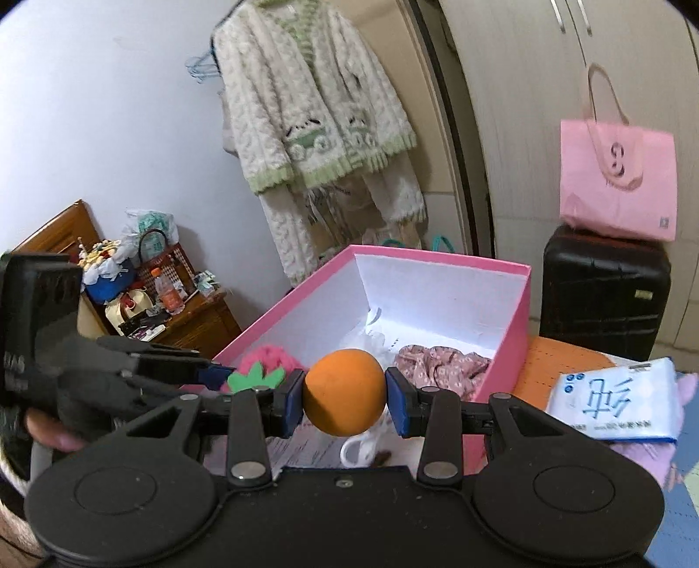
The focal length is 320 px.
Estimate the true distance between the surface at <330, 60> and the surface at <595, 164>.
78.8 cm

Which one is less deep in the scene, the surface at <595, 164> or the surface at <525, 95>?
the surface at <595, 164>

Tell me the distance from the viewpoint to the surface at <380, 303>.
39.6 cm

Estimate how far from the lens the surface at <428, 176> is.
110.9 cm

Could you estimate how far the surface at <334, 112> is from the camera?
84.0 cm

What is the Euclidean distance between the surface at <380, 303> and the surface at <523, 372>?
18.8 cm

